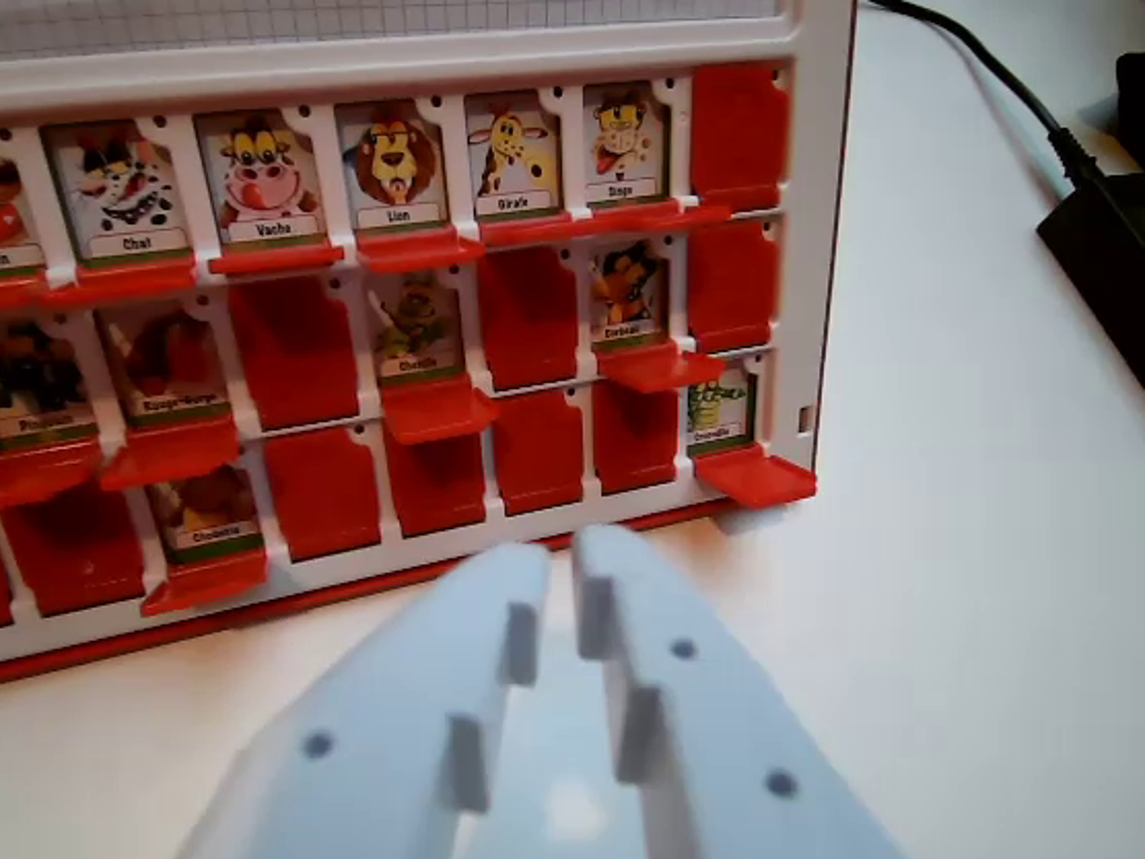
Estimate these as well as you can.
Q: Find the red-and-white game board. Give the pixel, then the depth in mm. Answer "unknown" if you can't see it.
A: (x=322, y=330), 181 millimetres
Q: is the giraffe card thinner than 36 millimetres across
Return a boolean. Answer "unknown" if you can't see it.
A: True
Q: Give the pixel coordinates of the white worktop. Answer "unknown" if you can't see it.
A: (x=981, y=680)
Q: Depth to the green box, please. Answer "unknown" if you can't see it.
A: unknown
